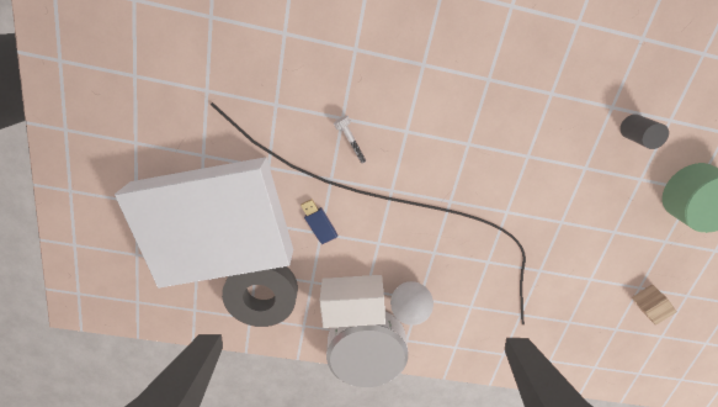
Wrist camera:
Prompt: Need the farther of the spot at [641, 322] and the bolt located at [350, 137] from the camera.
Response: The spot at [641, 322]

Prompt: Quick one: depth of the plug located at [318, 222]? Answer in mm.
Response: 412 mm

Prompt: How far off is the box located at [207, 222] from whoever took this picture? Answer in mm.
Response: 386 mm

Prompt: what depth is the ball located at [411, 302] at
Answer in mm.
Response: 414 mm

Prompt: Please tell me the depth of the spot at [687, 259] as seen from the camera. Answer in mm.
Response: 442 mm

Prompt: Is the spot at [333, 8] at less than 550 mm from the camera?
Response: Yep

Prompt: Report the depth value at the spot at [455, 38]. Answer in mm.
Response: 355 mm

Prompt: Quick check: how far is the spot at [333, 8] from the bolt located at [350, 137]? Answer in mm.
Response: 102 mm

